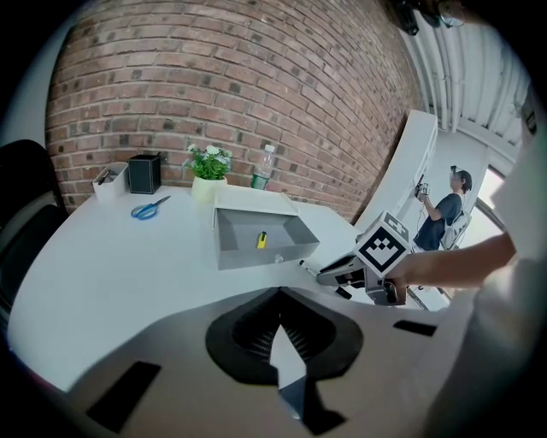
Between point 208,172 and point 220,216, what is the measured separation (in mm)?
185

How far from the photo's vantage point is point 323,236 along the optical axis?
1.566 feet

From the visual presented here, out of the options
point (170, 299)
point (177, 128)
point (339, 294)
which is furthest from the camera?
point (177, 128)

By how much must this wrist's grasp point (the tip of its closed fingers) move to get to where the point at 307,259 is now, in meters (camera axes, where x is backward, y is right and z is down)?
(-0.225, 0.078, 0.051)

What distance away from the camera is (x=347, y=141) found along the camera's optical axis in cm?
66.1

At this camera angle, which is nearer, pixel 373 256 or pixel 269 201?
pixel 373 256

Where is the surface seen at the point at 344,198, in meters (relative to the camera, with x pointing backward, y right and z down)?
(-0.973, 0.566, -0.188)

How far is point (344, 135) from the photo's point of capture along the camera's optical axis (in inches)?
24.71

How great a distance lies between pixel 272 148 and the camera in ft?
1.382

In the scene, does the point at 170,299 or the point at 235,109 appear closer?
the point at 170,299

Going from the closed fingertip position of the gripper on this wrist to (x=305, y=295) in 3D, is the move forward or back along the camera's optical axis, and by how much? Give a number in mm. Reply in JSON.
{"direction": "back", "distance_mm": 18}

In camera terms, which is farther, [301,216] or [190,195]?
[301,216]

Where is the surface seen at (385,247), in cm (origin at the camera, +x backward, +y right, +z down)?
(-15.0, 15.8, 3.8)

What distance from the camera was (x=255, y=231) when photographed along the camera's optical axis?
35.3cm

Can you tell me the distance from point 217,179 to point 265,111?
33.1 cm

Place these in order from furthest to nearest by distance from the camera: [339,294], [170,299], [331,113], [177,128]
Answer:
[331,113]
[177,128]
[339,294]
[170,299]

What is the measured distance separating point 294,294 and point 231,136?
0.545 metres

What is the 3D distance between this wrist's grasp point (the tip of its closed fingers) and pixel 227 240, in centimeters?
21.2

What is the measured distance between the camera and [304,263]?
0.308m

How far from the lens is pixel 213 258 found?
0.243 m

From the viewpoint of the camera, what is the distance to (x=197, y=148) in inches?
15.86

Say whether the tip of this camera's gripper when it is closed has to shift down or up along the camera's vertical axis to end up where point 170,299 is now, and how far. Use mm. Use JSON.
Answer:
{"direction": "down", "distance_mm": 67}

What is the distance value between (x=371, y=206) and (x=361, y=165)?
44.0 centimetres

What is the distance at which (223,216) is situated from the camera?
310mm

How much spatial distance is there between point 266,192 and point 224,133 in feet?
0.920

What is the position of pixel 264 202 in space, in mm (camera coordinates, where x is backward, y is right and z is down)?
(-375, -32, -55)

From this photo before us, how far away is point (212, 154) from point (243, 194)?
14.6 centimetres
